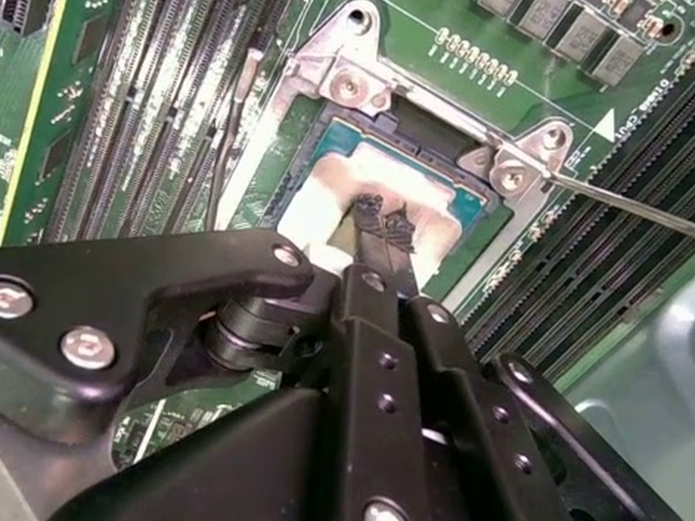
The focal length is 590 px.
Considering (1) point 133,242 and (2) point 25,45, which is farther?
(2) point 25,45

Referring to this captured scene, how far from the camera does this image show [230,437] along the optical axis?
0.071m

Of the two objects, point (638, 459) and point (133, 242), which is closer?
point (133, 242)

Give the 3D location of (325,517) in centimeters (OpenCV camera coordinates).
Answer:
(-0.2, 2.7, 6.1)

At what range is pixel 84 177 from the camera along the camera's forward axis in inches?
5.91

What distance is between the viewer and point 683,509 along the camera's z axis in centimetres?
14.5

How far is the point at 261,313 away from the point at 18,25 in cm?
8.2

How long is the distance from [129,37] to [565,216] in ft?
0.388

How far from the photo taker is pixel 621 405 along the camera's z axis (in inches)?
6.92

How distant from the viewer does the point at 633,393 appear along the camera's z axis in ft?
0.571

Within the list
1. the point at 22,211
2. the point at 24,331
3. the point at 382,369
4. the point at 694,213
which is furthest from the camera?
the point at 694,213

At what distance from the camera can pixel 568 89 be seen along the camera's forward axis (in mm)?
142

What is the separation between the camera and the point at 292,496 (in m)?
0.067

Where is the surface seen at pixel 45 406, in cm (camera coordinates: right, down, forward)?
(-3.4, 1.6, 6.3)

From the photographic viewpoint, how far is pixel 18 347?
0.063m

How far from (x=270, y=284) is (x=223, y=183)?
57 mm

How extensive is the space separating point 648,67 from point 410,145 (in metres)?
0.057

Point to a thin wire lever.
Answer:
(680,222)
